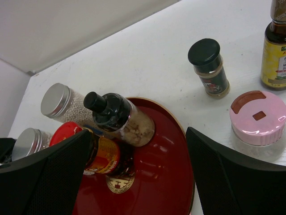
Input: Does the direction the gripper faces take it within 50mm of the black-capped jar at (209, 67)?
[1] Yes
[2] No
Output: [2]
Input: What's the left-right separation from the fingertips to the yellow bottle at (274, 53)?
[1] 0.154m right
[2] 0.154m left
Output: [1]
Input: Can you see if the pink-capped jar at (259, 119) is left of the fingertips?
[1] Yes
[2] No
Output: [2]
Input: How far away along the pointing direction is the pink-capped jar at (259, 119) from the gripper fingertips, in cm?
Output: 1.4cm.
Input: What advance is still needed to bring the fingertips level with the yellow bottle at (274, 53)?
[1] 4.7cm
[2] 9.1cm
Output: [2]
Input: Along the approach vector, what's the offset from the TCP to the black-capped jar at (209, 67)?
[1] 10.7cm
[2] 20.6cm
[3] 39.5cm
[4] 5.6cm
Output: [1]
